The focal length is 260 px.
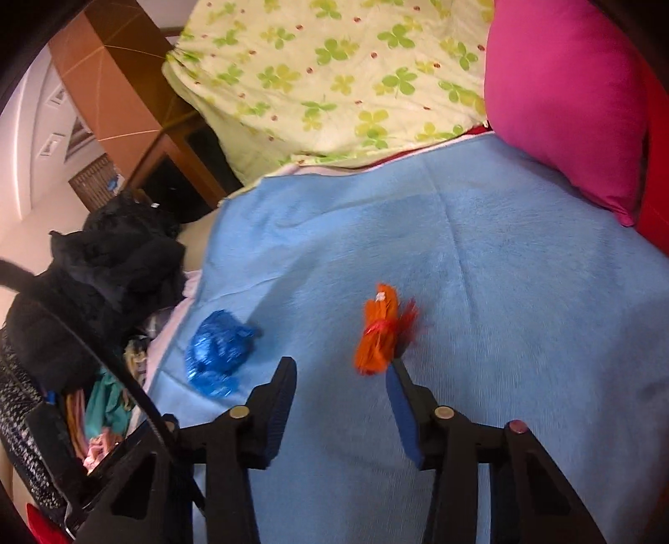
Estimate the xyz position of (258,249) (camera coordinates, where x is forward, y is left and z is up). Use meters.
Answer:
(0.496, 0.163, 0.092)

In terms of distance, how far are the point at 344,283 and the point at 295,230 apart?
0.21m

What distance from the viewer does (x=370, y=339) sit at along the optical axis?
0.625 ft

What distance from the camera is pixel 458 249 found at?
8.98 inches

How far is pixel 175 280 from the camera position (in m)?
0.61

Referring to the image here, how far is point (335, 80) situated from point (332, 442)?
83.0 cm

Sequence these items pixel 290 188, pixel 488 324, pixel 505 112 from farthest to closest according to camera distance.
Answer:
1. pixel 290 188
2. pixel 505 112
3. pixel 488 324

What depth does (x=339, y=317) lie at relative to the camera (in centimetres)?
25.7

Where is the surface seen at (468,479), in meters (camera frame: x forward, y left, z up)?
(0.047, -0.033, -0.047)

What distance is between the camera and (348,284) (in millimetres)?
282

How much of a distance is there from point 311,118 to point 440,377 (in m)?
0.69

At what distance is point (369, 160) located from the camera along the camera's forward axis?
0.53 meters

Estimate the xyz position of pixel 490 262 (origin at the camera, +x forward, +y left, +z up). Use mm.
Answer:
(200, -135, 29)

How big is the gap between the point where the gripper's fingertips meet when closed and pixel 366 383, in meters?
0.07

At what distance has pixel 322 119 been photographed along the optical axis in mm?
573

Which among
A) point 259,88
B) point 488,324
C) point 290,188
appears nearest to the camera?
point 488,324

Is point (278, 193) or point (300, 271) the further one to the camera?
point (278, 193)

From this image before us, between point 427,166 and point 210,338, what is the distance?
42.0 centimetres

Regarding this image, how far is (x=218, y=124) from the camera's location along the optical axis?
28.03 inches

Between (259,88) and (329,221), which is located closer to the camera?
(329,221)

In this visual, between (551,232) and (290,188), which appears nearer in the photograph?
(551,232)

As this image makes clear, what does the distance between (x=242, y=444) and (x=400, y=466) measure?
0.12 meters

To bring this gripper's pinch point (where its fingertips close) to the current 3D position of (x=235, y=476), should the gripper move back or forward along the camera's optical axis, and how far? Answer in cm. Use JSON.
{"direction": "back", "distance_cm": 7.9}

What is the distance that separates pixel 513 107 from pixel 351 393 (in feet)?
1.37

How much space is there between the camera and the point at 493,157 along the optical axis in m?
0.32

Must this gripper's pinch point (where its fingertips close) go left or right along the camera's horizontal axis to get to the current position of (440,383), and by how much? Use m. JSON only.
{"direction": "right", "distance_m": 0.070}

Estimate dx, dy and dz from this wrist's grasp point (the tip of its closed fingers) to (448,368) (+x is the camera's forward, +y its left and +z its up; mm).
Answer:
(36, -76, -16)
